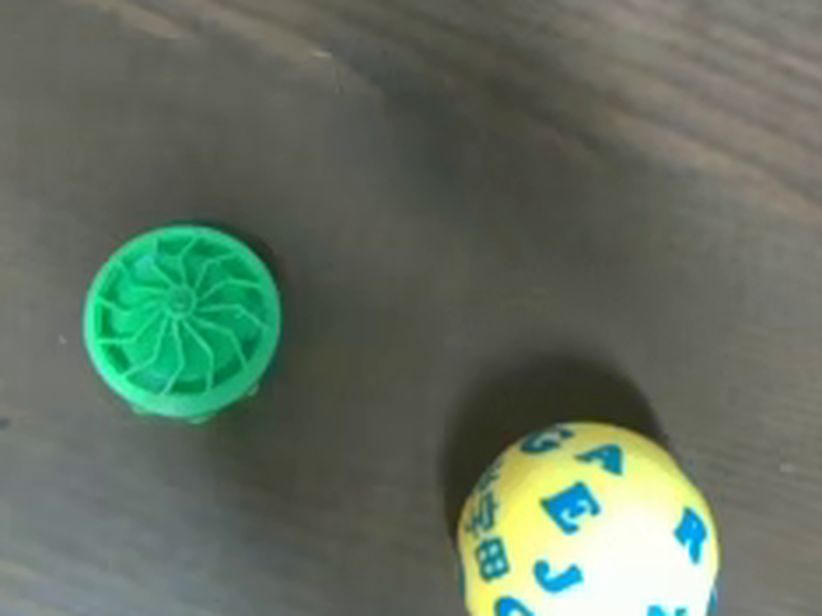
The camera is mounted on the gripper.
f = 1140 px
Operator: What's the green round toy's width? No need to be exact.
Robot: 0.05 metres
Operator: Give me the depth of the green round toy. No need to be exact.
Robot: 0.31 metres
